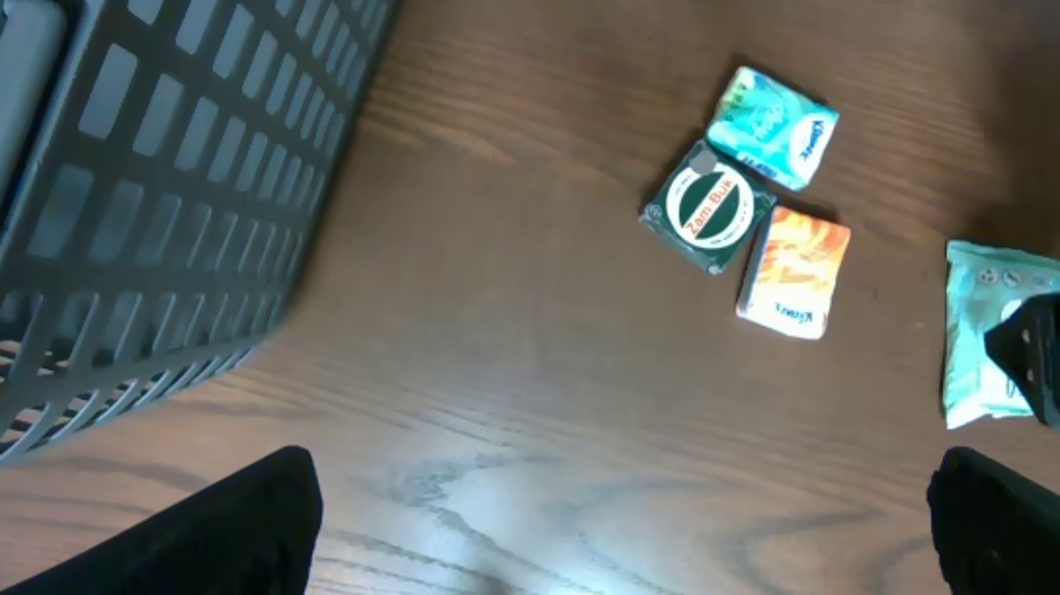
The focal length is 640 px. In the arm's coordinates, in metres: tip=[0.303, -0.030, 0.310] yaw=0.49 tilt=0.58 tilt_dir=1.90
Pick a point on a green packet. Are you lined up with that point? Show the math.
Green packet: at (707, 209)
Where the gripper would land: (566, 368)
Offset right in the image ≈ 0.086 m
Offset up in the image ≈ 0.102 m
Image right, in the arm's axes = (cos(yaw), sin(yaw)) = (cos(0.49), sin(0.49)) = (0.882, 0.471)
Image up, in the arm's axes = (-sin(yaw), cos(yaw)) = (-0.471, 0.882)
Move = offset right × image right + offset up × image up = 0.086 × (0.882, 0.471) + 0.102 × (-0.471, 0.882) = (0.028, 0.130) m
Goal = tip + move = (0.303, -0.030) + (0.028, 0.130) = (0.331, 0.100) m
Distance to move = √(0.028² + 0.130²) = 0.133 m
Lined up (within 0.02 m)? 0.133 ≥ 0.02, so no
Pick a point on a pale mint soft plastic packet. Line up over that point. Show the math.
Pale mint soft plastic packet: at (998, 277)
Where the gripper would land: (566, 368)
Offset right in the image ≈ 0.286 m
Offset up in the image ≈ 0.062 m
Image right, in the arm's axes = (cos(yaw), sin(yaw)) = (cos(0.49), sin(0.49)) = (0.882, 0.471)
Image up, in the arm's axes = (-sin(yaw), cos(yaw)) = (-0.471, 0.882)
Move = offset right × image right + offset up × image up = 0.286 × (0.882, 0.471) + 0.062 × (-0.471, 0.882) = (0.223, 0.189) m
Goal = tip + move = (0.303, -0.030) + (0.223, 0.189) = (0.526, 0.159) m
Distance to move = √(0.223² + 0.189²) = 0.292 m
Lined up already (within 0.02 m)? 0.292 ≥ 0.02, so no
